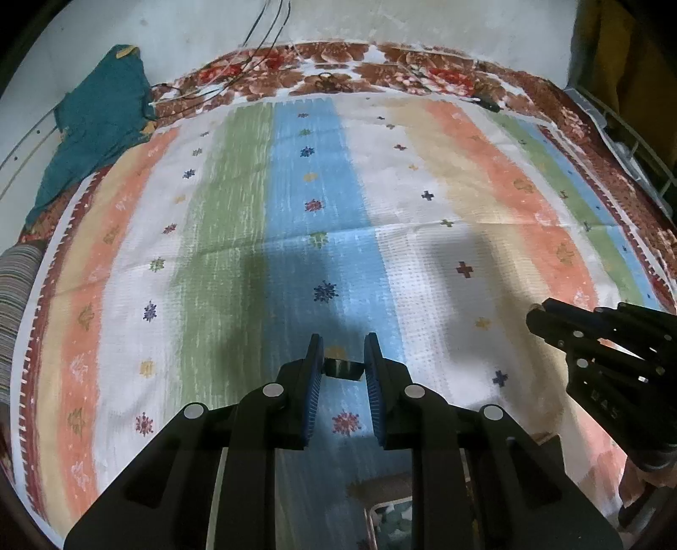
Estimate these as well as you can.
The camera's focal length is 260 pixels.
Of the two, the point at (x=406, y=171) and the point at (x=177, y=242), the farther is the point at (x=406, y=171).
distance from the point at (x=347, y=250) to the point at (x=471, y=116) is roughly 0.49 meters
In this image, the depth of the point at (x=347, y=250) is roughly 0.26 meters.
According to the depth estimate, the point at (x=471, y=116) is 0.46 meters from the camera.
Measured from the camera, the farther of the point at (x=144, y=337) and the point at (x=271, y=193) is the point at (x=271, y=193).
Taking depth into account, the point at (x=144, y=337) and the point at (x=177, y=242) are 0.12 meters apart.
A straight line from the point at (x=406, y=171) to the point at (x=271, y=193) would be 0.18 meters long.
